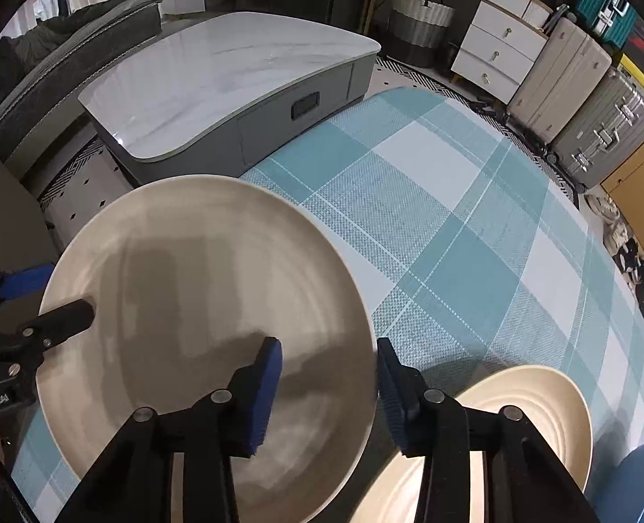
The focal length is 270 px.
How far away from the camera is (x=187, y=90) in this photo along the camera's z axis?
348mm

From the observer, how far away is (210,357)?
12.0 cm

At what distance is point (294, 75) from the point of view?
37.3cm

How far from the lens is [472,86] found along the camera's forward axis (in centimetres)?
105.2

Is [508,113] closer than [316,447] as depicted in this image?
No

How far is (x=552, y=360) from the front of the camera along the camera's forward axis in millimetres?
135

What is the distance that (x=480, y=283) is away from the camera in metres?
0.153

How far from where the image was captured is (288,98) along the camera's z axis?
0.396 metres

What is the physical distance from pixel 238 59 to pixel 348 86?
24.4 cm

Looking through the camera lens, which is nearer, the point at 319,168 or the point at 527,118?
the point at 319,168

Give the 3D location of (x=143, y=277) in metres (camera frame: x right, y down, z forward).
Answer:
(-0.100, 0.008, 0.128)

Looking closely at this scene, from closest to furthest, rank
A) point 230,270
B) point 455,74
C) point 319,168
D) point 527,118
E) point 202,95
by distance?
point 230,270 → point 319,168 → point 202,95 → point 527,118 → point 455,74

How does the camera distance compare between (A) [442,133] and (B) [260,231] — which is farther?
(A) [442,133]

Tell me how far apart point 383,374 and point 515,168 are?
9.70 inches

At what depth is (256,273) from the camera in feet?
0.440

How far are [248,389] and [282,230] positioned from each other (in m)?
0.079

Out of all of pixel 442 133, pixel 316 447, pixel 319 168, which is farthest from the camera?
pixel 442 133

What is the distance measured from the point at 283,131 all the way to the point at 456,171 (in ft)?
1.173

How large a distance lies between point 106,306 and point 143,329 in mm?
30

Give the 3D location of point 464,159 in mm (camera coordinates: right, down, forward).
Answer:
(121, -89, 199)

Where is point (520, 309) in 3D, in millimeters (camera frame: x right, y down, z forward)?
(136, 31, 148)

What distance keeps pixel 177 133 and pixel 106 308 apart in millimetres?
278

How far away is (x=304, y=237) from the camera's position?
129mm
